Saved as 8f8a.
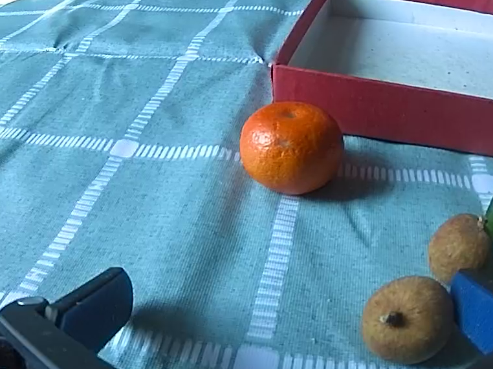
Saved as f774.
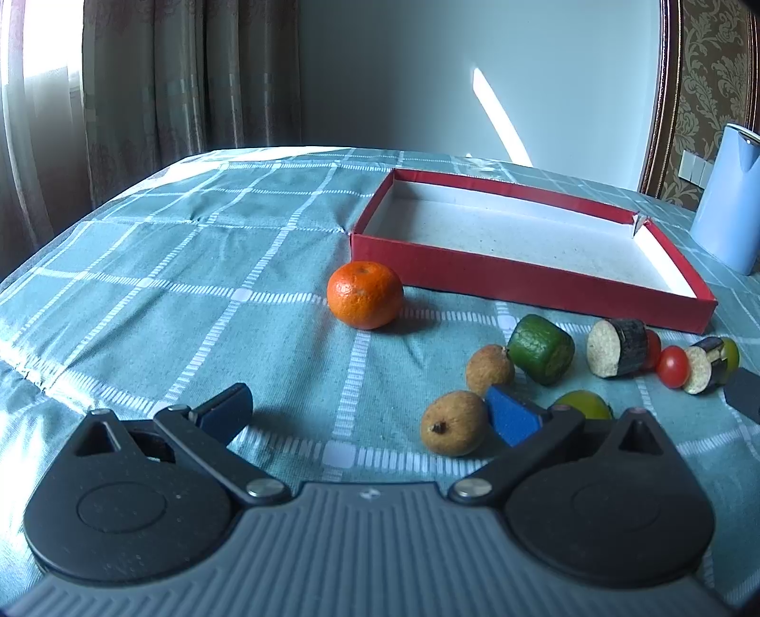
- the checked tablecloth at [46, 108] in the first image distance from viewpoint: 26.6 cm.
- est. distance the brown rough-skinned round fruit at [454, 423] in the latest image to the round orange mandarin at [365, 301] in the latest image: 8.7 cm.
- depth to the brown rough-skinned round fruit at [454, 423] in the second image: 13.2 cm.
